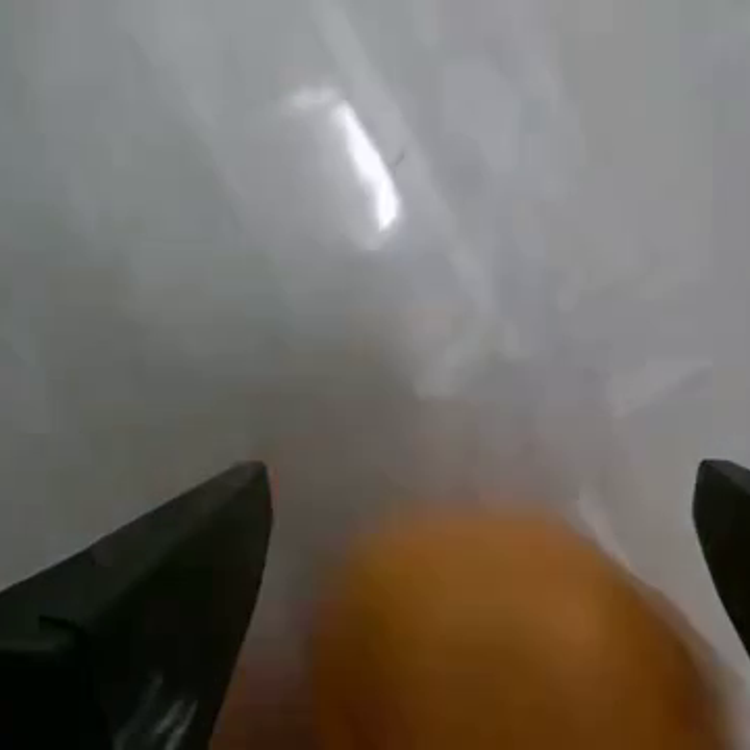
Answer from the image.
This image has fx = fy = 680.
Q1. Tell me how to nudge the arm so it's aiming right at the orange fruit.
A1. The horizontal and vertical correction to target the orange fruit is 0.9 cm right and 4.5 cm down.

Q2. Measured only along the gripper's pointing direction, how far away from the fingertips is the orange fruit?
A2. The forward distance from the fingertips along the gripper's pointing direction to the orange fruit is 2.2 cm.

